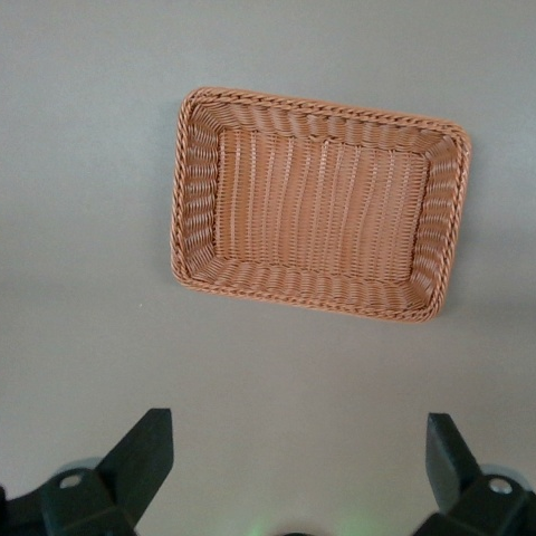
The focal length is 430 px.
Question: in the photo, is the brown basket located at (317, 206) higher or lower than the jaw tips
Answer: higher

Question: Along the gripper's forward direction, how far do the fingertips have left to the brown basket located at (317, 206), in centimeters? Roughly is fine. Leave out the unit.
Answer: 42

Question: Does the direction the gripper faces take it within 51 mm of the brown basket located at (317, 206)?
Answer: no

